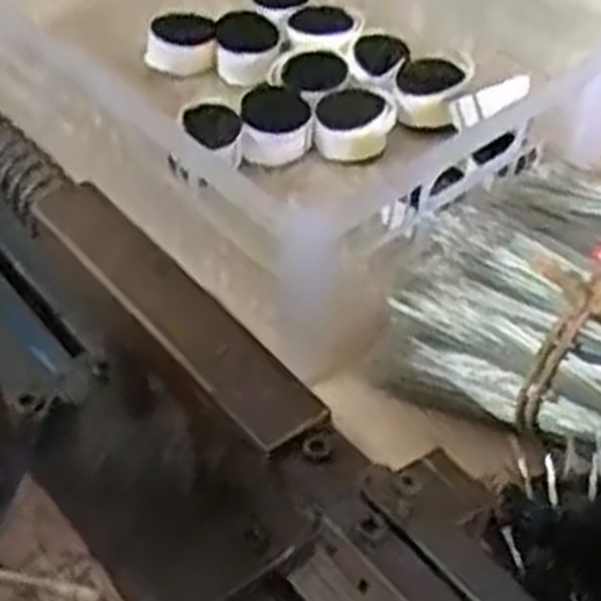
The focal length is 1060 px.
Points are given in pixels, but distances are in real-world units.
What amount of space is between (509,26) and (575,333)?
0.26 m

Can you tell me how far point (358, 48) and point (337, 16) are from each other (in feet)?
0.12

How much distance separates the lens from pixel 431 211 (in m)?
0.59

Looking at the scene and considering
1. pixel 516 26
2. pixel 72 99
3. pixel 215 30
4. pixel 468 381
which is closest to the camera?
pixel 468 381

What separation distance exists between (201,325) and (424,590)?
13.9 centimetres

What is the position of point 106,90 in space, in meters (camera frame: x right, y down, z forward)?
(-0.122, -0.132, 0.673)

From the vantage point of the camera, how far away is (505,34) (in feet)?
2.29

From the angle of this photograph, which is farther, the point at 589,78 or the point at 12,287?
the point at 589,78

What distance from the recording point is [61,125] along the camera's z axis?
26.19 inches

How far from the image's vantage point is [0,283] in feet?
1.87

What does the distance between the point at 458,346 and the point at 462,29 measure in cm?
27.2

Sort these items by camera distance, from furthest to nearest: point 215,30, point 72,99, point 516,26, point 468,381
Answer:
point 215,30 → point 516,26 → point 72,99 → point 468,381

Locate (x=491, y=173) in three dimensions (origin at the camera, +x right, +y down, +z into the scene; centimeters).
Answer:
(10.9, -7.3, 61.1)

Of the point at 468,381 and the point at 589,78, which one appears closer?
the point at 468,381

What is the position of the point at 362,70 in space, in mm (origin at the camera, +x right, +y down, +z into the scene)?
(42, -156, 728)

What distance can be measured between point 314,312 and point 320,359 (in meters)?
0.03

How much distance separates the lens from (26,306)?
570 millimetres

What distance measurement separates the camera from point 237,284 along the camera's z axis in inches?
23.41

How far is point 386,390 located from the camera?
577mm

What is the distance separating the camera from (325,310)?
1.890ft

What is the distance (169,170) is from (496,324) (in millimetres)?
243

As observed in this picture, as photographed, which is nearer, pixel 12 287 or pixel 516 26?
pixel 12 287

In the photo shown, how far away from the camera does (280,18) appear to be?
76.4 cm
